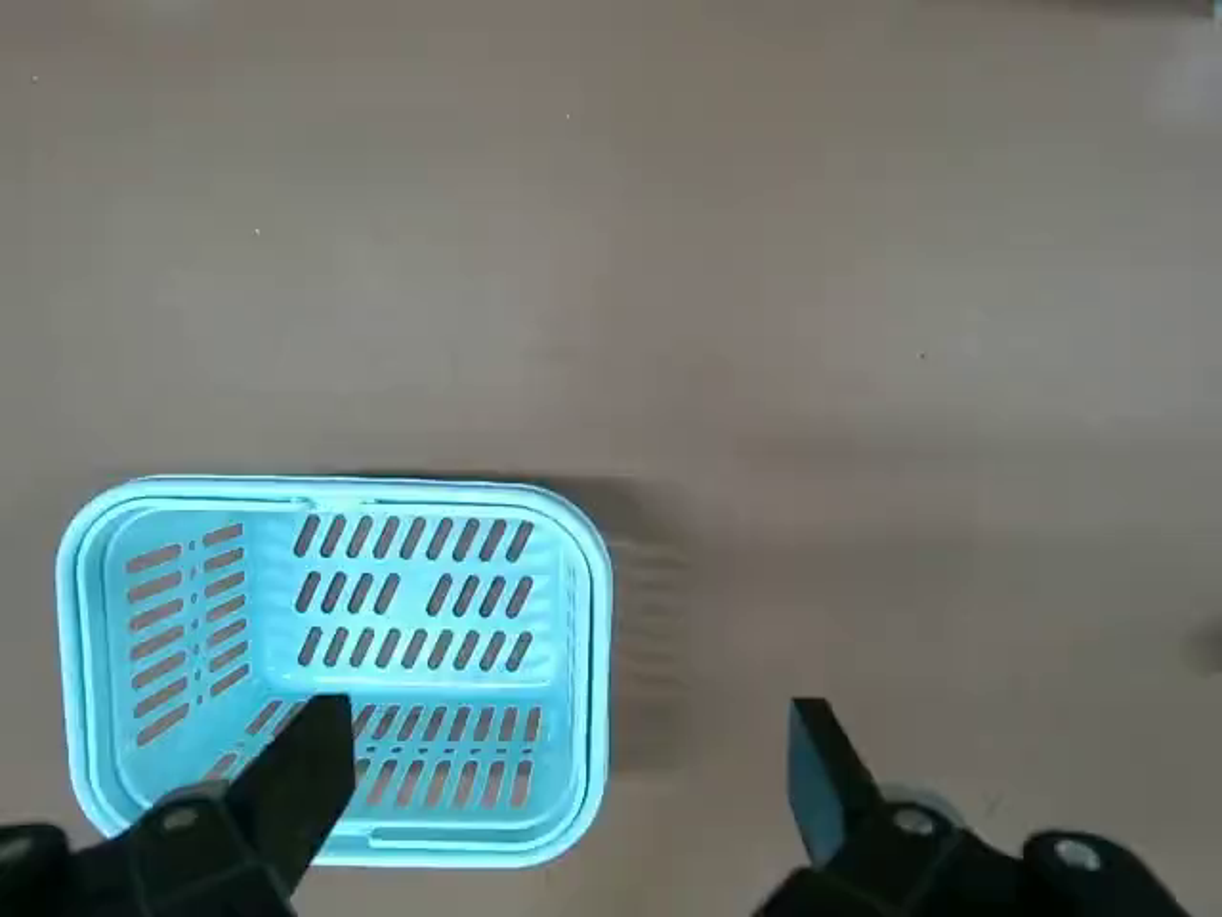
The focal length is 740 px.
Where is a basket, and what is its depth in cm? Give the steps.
Location: (596, 667)
Edges: (62, 666), (609, 676)
Size in the image = sqrt((609 - 62)**2 + (676 - 666)**2) = 547 px
Actual size ~ 32.3 cm
Distance = focal length * actual size / size in the image = 740 * 32.3 / 547 = 43.7 cm
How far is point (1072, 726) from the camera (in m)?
0.63
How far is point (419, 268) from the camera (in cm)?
57.9
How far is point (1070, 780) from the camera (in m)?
0.63
